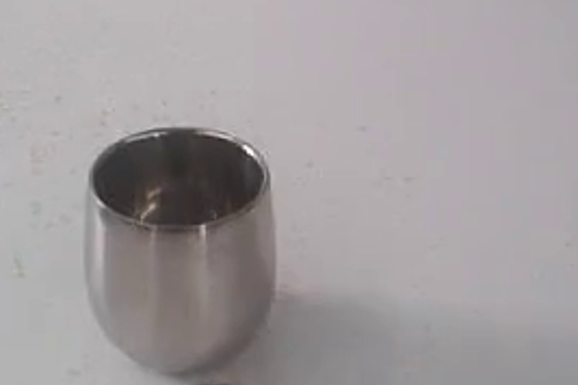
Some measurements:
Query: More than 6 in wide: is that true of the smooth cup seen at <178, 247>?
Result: nope
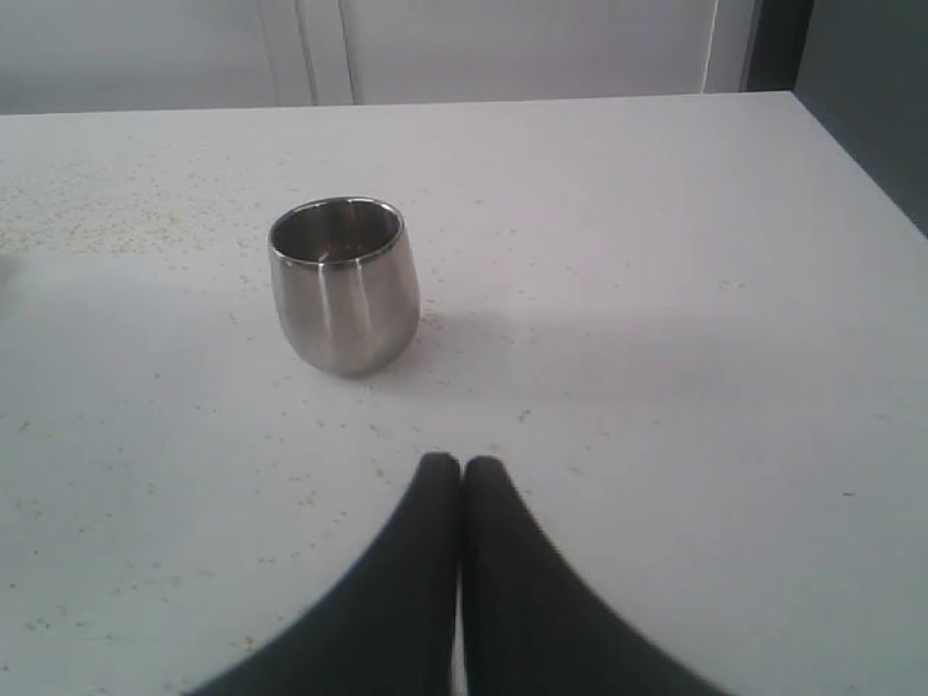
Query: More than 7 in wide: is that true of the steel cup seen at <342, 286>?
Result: nope
